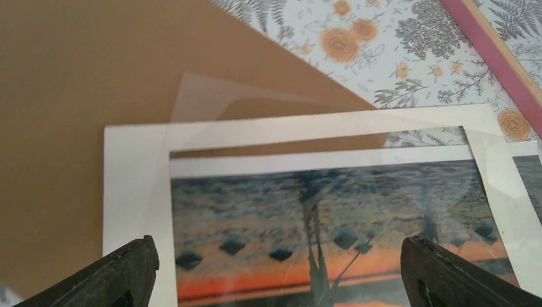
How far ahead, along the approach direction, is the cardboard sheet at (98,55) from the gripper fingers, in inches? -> around 8.0 in
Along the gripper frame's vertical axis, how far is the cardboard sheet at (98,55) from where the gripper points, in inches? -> up by 1.8 in
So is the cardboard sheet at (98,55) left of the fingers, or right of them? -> left
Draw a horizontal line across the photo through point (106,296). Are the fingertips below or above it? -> above
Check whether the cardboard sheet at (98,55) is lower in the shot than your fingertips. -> no
